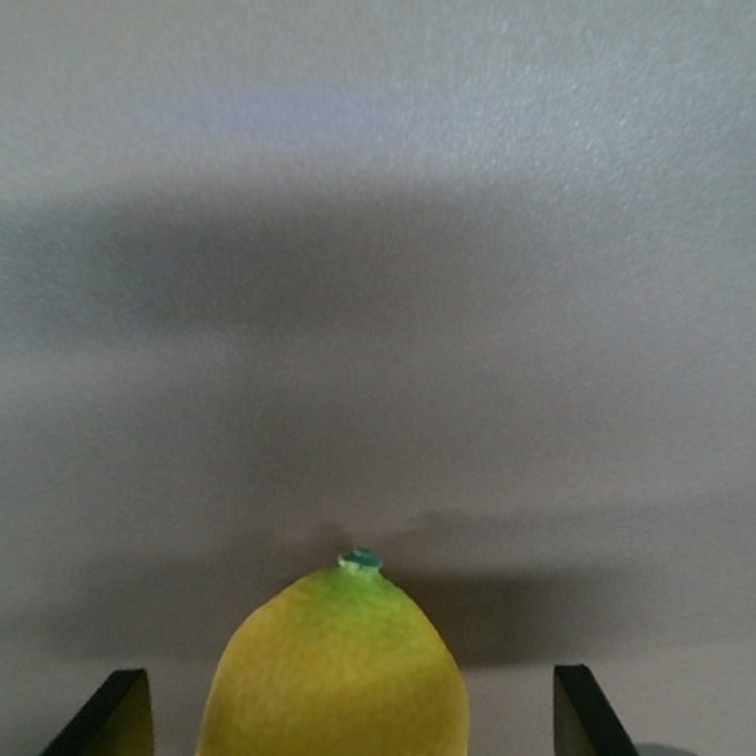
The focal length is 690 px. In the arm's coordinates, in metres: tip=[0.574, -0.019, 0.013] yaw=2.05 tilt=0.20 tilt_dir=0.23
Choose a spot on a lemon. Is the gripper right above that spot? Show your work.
Lemon: at (330, 723)
Spot straight below the gripper: (354, 677)
Offset right in the picture ≈ -0.002 m
Offset up in the picture ≈ 0.012 m, after correcting for the viewing angle (in raw pixels, the point is below the landing spot)
Picture right, in the arm's axes = (cos(yaw), sin(yaw)) = (cos(2.05), sin(2.05)) = (-0.461, 0.887)
Picture up, in the arm's axes = (-sin(yaw), cos(yaw)) = (-0.887, -0.461)
Move = offset right · picture right + offset up · picture up = -0.002 · (-0.461, 0.887) + 0.012 · (-0.887, -0.461) = (-0.010, -0.007) m
Goal = tip + move = (0.574, -0.019) + (-0.010, -0.007) = (0.564, -0.026) m
Distance to move = √((-0.010)² + (-0.007)²) = 0.012 m
Lined up (within 0.02 m)? 0.012 < 0.02, so yes
